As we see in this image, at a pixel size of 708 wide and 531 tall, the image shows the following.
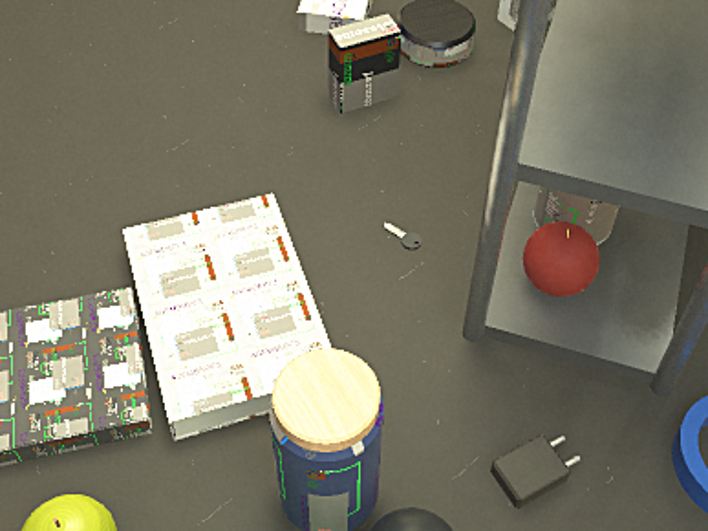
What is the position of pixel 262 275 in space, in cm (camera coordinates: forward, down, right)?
(80.9, 0.8, -7.7)

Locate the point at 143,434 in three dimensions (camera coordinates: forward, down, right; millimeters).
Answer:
(751, 129, -161)

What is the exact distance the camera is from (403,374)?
0.786 meters

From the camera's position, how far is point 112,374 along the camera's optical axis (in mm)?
757

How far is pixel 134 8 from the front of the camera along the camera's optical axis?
1.070 m

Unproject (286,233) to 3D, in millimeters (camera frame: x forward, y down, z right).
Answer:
(837, -28, -59)

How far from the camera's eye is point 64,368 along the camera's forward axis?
0.760 meters

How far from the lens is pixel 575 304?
80.9 centimetres

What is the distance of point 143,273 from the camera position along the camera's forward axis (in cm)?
80.9

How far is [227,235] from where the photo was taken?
32.86 inches

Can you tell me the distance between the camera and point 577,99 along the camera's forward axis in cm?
68.1

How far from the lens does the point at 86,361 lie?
30.08 inches
